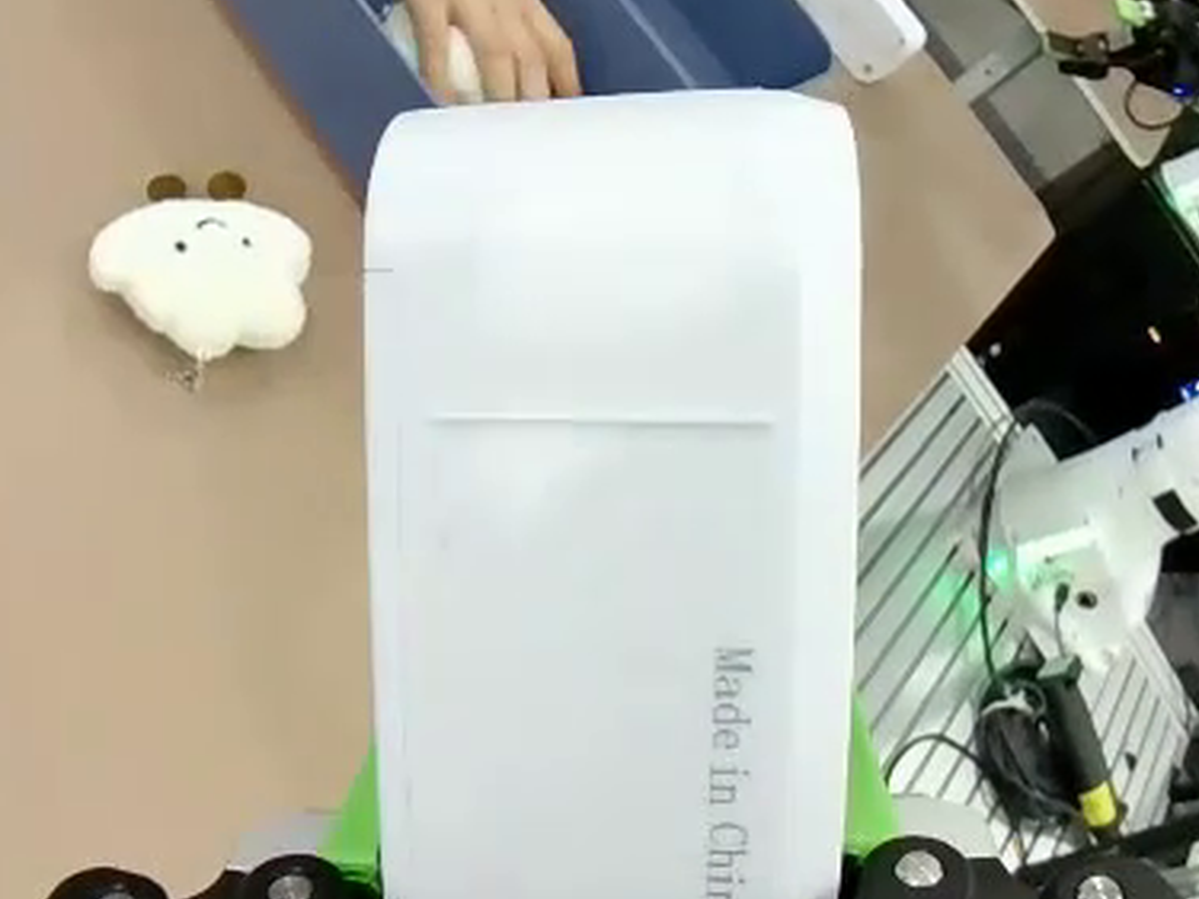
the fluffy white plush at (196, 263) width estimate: 9.4 cm
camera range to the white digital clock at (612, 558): 10.0 cm
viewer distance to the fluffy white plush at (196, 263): 49.1 cm
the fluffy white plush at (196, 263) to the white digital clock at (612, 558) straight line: 43.3 cm
